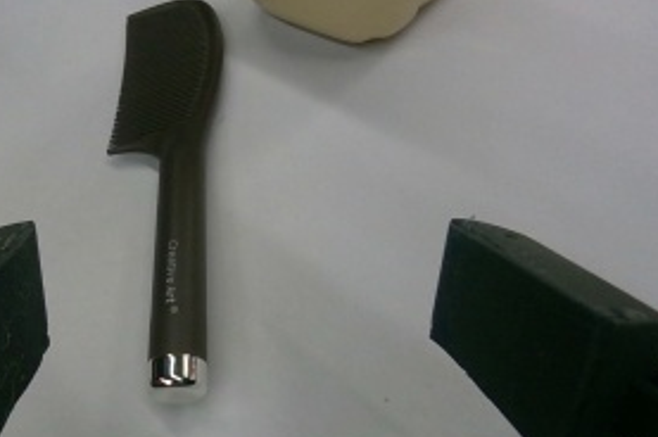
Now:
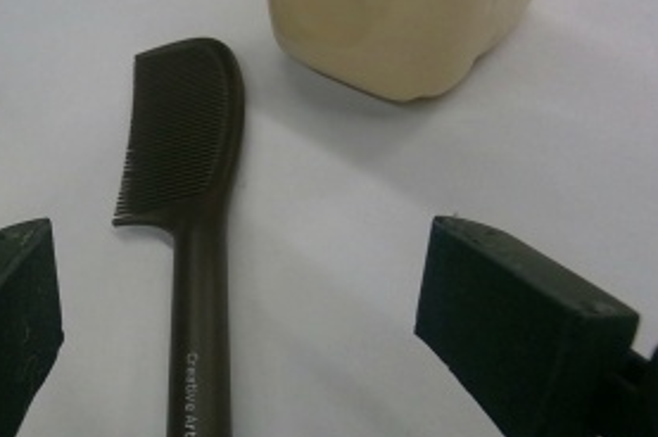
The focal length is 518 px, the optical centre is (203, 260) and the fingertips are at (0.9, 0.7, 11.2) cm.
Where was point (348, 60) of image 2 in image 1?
[309, 7]
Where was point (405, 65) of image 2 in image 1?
[356, 8]
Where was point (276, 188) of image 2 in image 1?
[249, 120]
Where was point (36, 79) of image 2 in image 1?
[39, 41]
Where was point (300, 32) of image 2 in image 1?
out of view
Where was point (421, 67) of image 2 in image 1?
[372, 10]
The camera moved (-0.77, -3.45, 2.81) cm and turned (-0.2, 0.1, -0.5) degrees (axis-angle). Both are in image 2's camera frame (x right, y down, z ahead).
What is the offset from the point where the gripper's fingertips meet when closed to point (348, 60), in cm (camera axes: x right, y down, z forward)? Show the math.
Match in image 1: (309, 7)
Lens distortion: small
Corrected for the turn = (309, 7) rotated by (0.2, -0.1, 0.5) degrees = (310, 6)
Parallax in y = 6 - 60 = -54 px
Pixels from centre = 6 - 260 = -254 px
Depth = (focal length * move down - pixels from centre * move ahead) / parallax = (518 * (-3.45) - (-254) * 2.81) / (-54) = (-1787.1 - (-713.74)) / (-54) = -1073.36 / (-54) = 19.9 cm
Right of the camera = (x - centre x) * depth / focal length = (348 - 203) * 19.9 / 518 = 5.6 cm
Down from the camera = (y - centre y) * depth / focal length = (60 - 260) * 19.9 / 518 = -7.7 cm
From the fingertips = (right, down, depth) - fingertips = (5.6, -7.7, 19.9) - (0.9, 0.7, 11.2) = (4.7, -8.4, 8.7) cm
Between the fingers? no
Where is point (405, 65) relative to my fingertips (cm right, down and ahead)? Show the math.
Match in image 1: (356, 8)
Lens distortion: small
Corrected for the turn = (356, 8) rotated by (0.2, -0.1, 0.5) degrees = (357, 7)
Parallax in y = 7 - 65 = -58 px
Pixels from centre = 7 - 260 = -253 px
Depth = (focal length * move down - pixels from centre * move ahead) / parallax = (518 * (-3.45) - (-253) * 2.81) / (-58) = (-1787.1 - (-710.93)) / (-58) = -1076.17 / (-58) = 18.6 cm
Right of the camera = (x - centre x) * depth / focal length = (405 - 203) * 18.6 / 518 = 7.3 cm
Down from the camera = (y - centre y) * depth / focal length = (65 - 260) * 18.6 / 518 = -7.0 cm
From the fingertips = (right, down, depth) - fingertips = (7.3, -7.0, 18.6) - (0.9, 0.7, 11.2) = (6.4, -7.7, 7.4) cm
Between the fingers? no
